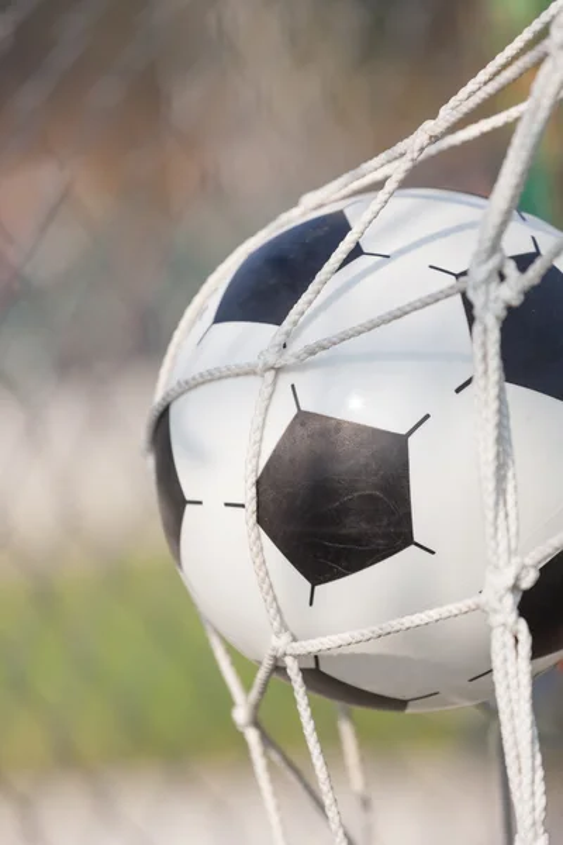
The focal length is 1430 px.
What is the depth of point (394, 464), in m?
0.567
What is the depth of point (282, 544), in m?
0.591
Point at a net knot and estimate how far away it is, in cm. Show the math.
Position in the image: (494, 286)
Edge pixels: (490, 316), (501, 252)
Size in pixels = √((501 - 490)² + (316 - 252)²) = 65 px
Physical size ≈ 2.5 cm
Distance = focal length · physical size / size in pixels = 1430 · 2.5 / 65 = 55.0 cm
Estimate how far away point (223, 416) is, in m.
0.612
